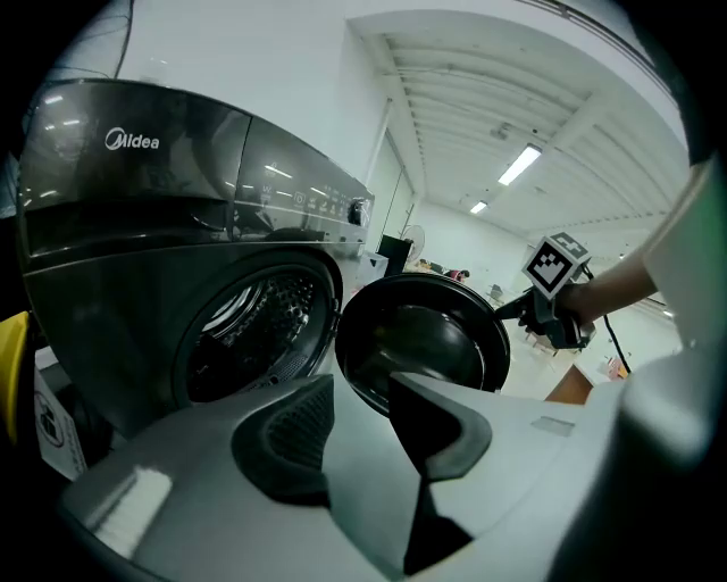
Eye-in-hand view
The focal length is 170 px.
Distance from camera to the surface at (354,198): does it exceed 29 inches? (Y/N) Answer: N
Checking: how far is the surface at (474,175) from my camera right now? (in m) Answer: approx. 2.655 metres
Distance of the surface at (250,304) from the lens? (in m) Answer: approx. 0.401 metres
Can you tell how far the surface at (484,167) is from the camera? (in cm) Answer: approx. 223.8 centimetres
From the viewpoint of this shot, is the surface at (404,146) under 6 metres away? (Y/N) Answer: Y
